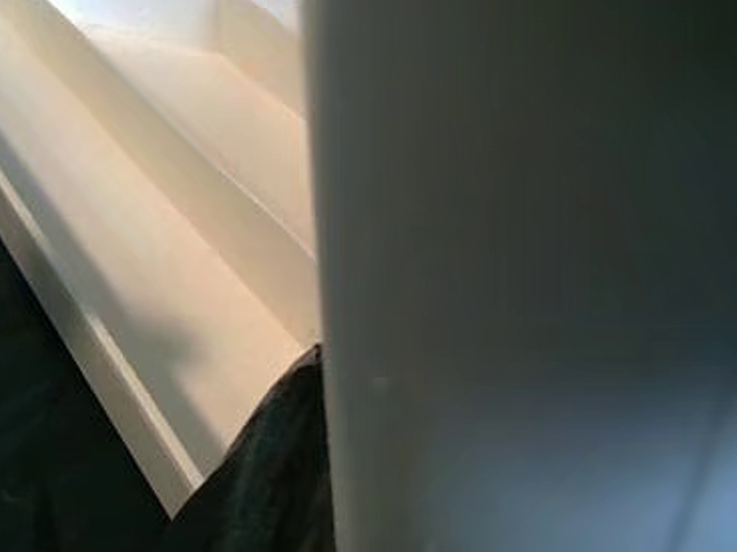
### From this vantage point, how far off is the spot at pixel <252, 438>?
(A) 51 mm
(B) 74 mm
B

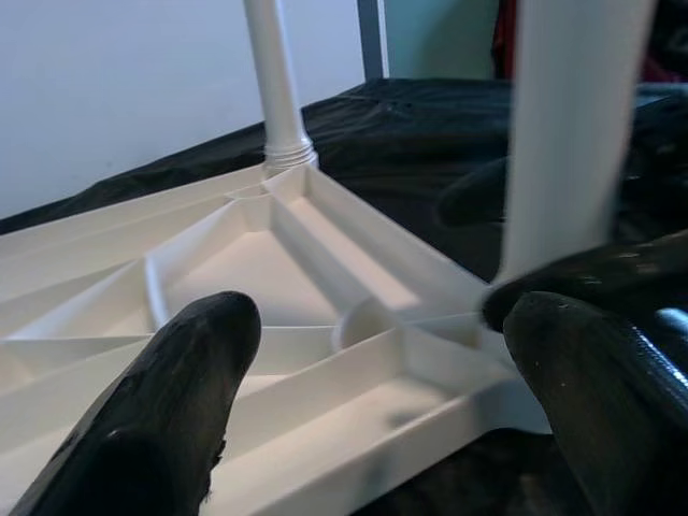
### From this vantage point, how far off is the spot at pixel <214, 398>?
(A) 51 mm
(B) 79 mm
B

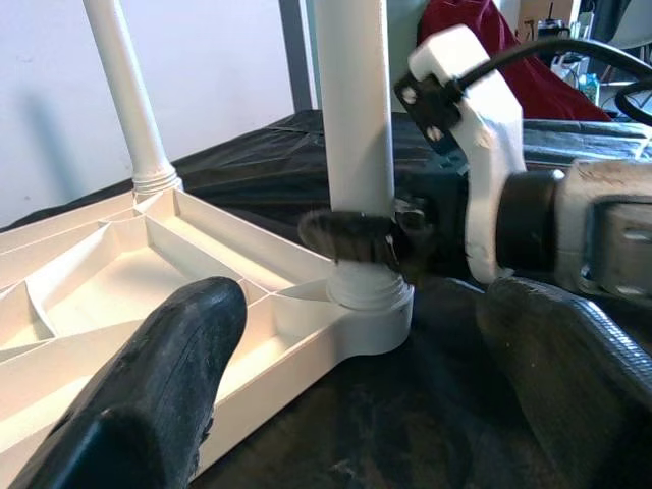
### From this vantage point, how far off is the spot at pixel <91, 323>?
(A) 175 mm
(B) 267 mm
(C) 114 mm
B

